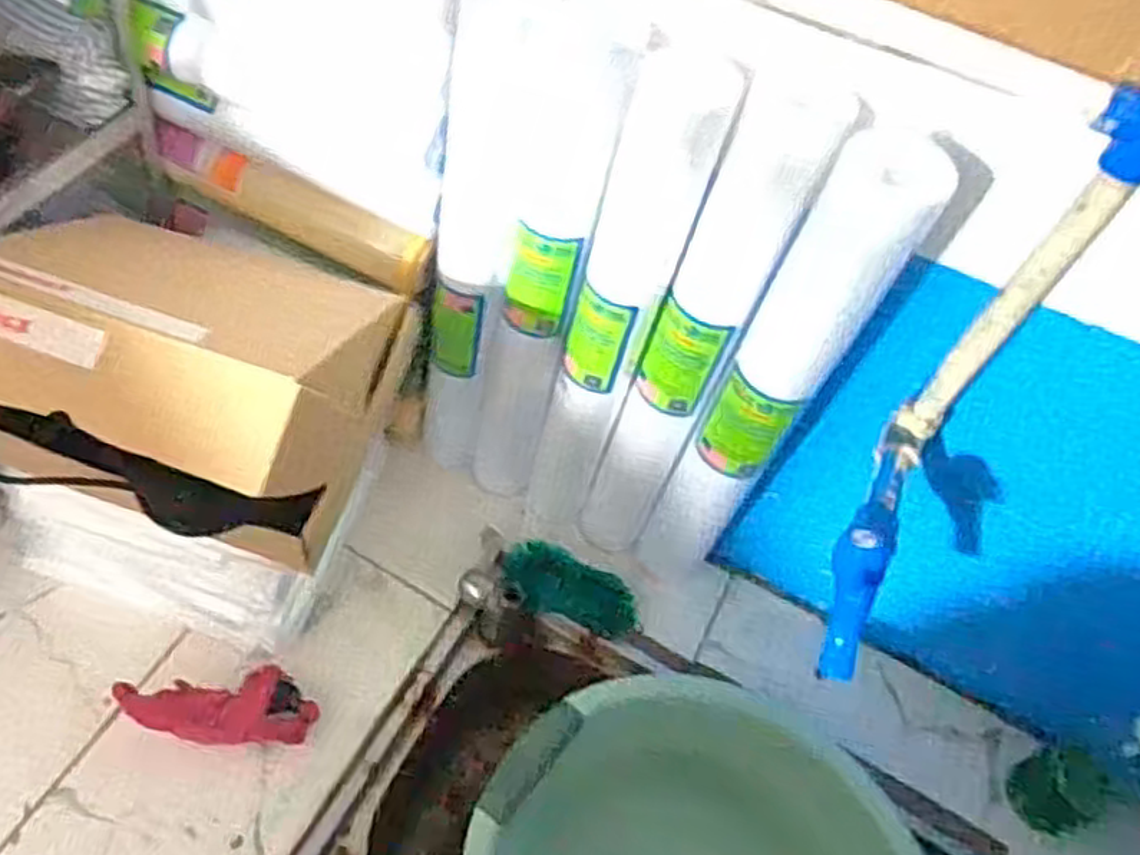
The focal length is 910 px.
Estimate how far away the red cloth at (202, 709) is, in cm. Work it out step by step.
Edge pixels: (116, 708), (315, 703)
Real size ≈ 16.5 cm
Size in the image = √((315 - 116)² + (708 - 703)²) = 199 px
Distance = focal length × real size / size in the image = 910 × 16.5 / 199 = 75.5 cm
